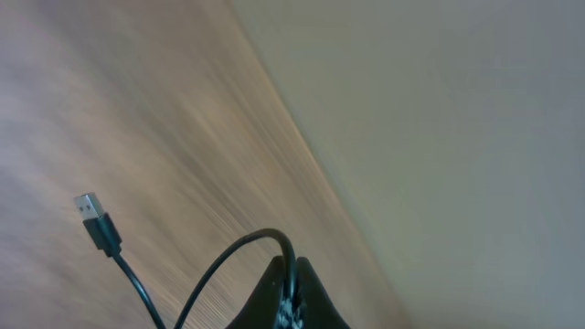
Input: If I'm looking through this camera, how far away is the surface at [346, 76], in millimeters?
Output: 494 millimeters.
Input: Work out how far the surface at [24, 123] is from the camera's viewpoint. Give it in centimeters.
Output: 23 centimeters.
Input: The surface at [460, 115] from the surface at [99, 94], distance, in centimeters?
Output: 49 centimeters.
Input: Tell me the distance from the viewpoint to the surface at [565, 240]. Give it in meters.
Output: 0.55 meters.
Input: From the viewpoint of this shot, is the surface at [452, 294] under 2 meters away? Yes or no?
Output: Yes.
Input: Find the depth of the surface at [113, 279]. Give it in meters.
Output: 0.26 meters.
